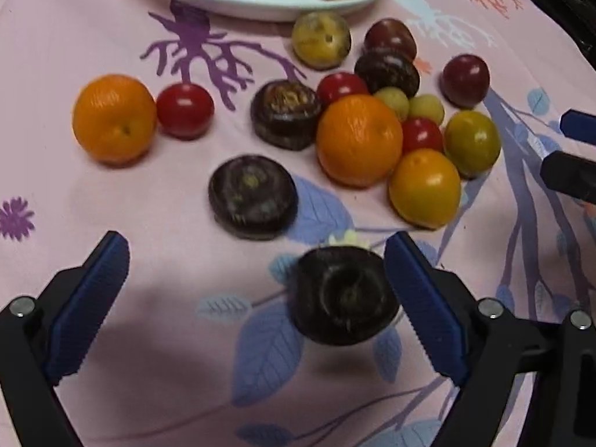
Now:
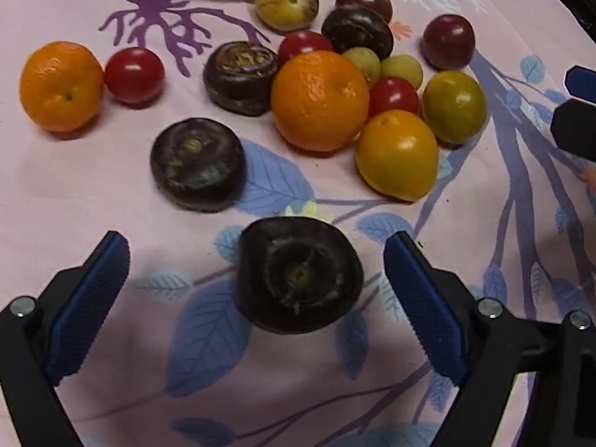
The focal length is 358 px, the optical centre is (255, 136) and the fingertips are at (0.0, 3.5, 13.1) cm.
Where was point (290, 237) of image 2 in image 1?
[342, 264]
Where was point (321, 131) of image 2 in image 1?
[364, 169]
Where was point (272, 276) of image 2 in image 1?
[327, 297]
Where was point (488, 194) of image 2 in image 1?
[498, 220]
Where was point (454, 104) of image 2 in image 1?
[472, 142]
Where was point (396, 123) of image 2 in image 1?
[425, 161]
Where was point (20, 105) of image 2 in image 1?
[72, 136]
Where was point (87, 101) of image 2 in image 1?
[143, 135]
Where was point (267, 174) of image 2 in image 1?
[312, 206]
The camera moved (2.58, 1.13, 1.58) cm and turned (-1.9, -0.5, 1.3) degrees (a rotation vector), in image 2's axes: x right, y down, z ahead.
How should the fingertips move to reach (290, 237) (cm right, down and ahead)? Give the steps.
Match in image 1: (342, 264)
Lens distortion: too large to triangulate
Depth ≈ 12.4 cm
Right of the camera = (x - centre x) · depth / focal length = (290 - 255) · 12.4 / 358 = 1.2 cm
Down from the camera = (y - centre y) · depth / focal length = (237 - 136) · 12.4 / 358 = 3.5 cm
From the fingertips = (right, down, depth) - fingertips = (1.2, 3.5, 12.4) - (0.0, 3.5, 13.1) = (1.2, 0.0, -0.7) cm
Would closing now pinch that exact spot? yes
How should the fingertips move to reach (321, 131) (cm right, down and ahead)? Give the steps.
Match in image 1: (364, 169)
Lens distortion: small
Without the rotation = (364, 169) rotated by (1.9, 0.5, -1.3) degrees = (368, 155)
Shift in x = 368 - 321 = 47 px
Pixels from centre = 368 - 255 = 113 px
Depth = (focal length · move right - pixels from centre · move ahead) / shift = (358 · 2.58 - 113 · 1.58) / 47 = (923.64 - 178.54) / 47 = 745.1 / 47 = 15.9 cm
Right of the camera = (x - centre x) · depth / focal length = (321 - 255) · 15.9 / 358 = 2.9 cm
Down from the camera = (y - centre y) · depth / focal length = (131 - 136) · 15.9 / 358 = -0.2 cm
From the fingertips = (right, down, depth) - fingertips = (2.9, -0.2, 15.9) - (0.0, 3.5, 13.1) = (2.9, -3.7, 2.8) cm
Would closing now pinch that exact spot? no
